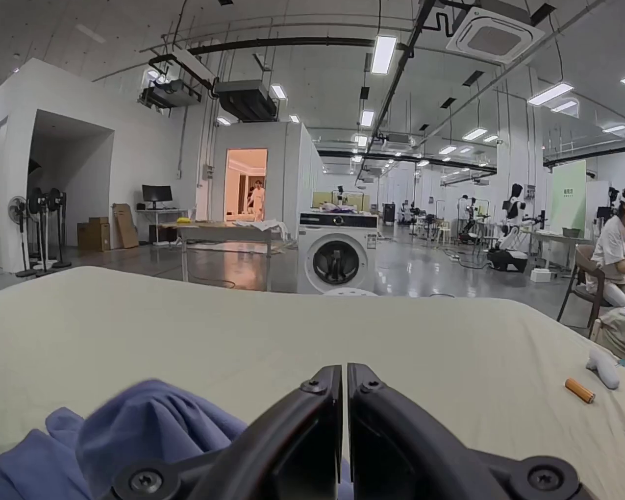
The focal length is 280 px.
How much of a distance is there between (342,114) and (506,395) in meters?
9.303

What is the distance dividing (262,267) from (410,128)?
7889 mm

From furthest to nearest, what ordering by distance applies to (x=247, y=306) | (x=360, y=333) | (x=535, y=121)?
1. (x=535, y=121)
2. (x=247, y=306)
3. (x=360, y=333)

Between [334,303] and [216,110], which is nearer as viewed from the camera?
[334,303]

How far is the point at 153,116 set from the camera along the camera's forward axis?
535.7cm

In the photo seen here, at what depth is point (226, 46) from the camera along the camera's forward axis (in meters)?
3.906

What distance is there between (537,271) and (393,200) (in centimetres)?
503.1

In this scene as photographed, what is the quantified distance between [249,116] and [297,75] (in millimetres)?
2916

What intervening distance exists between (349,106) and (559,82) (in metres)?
6.428

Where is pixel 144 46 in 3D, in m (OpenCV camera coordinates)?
(-4.521, -5.086, 5.107)

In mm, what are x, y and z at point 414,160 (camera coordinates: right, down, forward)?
(2939, -2656, 7503)

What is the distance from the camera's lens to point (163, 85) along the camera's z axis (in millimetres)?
4937

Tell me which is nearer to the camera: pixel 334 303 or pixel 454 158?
pixel 334 303

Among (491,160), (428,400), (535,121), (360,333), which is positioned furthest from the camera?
(491,160)

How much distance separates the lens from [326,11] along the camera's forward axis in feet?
14.389

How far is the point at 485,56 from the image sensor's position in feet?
9.113

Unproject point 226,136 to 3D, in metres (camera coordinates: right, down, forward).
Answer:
(-2.349, -2.976, 6.822)

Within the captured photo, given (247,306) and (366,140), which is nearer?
(247,306)

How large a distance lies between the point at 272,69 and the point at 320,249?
7.434 m

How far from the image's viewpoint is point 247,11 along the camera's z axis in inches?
179.26

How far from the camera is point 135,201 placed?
525.9cm

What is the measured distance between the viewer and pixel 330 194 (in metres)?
7.617

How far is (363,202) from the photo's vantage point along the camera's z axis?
7556 millimetres
